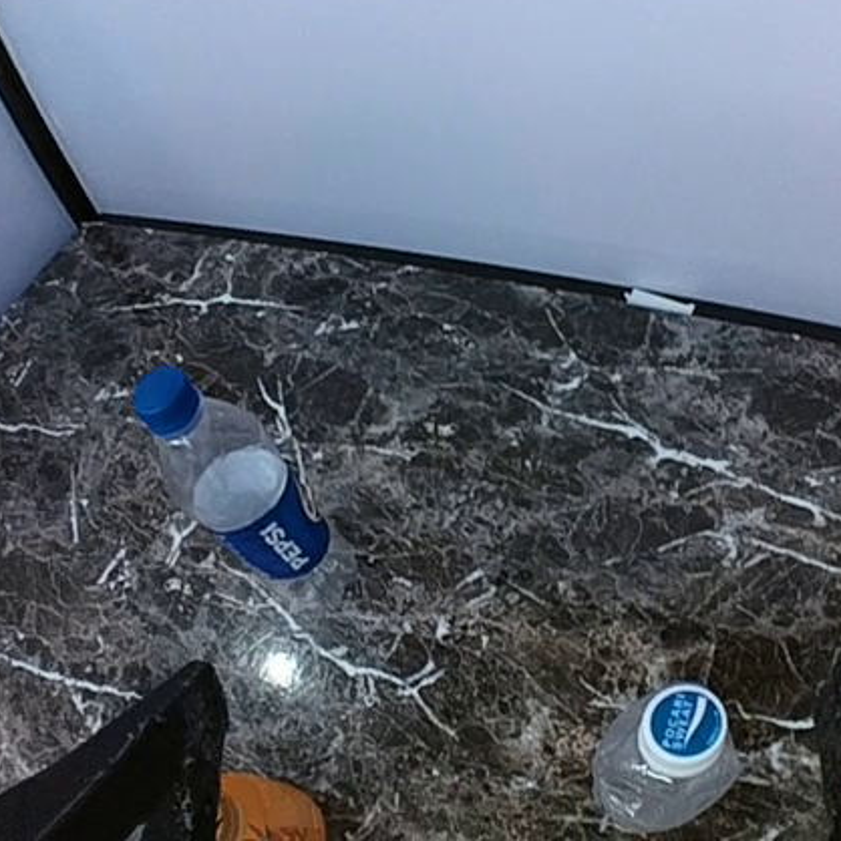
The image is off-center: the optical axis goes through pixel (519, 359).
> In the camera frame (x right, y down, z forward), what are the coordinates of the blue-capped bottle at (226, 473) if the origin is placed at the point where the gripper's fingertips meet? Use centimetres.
[-15.0, 0.6, 23.6]
